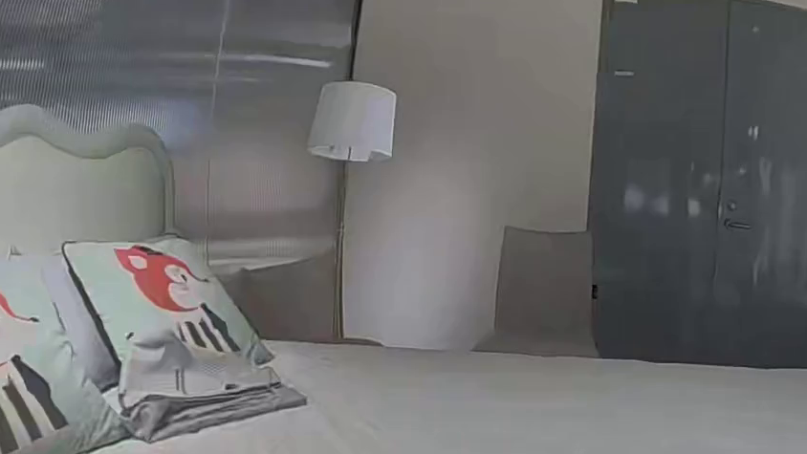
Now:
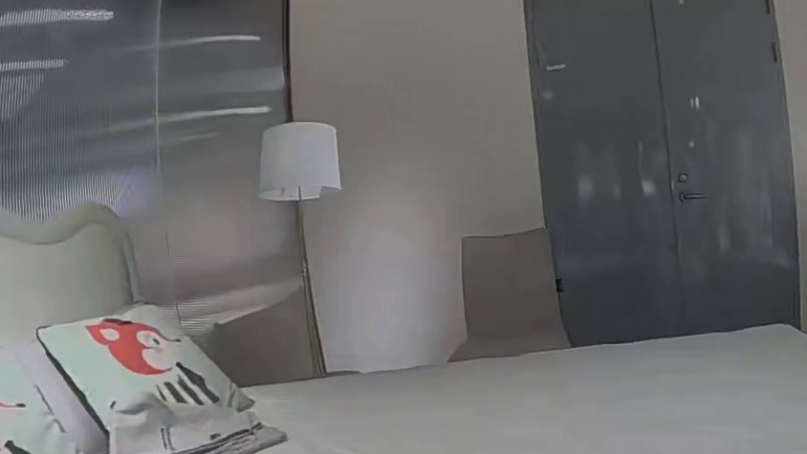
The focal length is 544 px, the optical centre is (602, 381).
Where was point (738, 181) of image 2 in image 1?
[785, 217]
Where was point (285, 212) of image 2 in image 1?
[330, 170]
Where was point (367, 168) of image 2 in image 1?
[419, 141]
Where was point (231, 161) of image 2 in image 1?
[285, 109]
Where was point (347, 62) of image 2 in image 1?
[417, 32]
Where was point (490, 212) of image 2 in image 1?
[534, 207]
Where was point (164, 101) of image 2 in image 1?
[230, 38]
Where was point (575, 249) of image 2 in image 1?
[612, 258]
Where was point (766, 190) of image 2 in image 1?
out of view
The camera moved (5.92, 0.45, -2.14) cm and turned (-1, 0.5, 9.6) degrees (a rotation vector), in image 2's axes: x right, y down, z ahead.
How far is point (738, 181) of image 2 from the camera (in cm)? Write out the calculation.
In image 1: (785, 217)
Lens distortion: too large to triangulate
Depth: about 287.6 cm
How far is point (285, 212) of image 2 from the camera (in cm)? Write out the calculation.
In image 1: (330, 170)
Lens distortion: too large to triangulate
Depth: about 248.9 cm
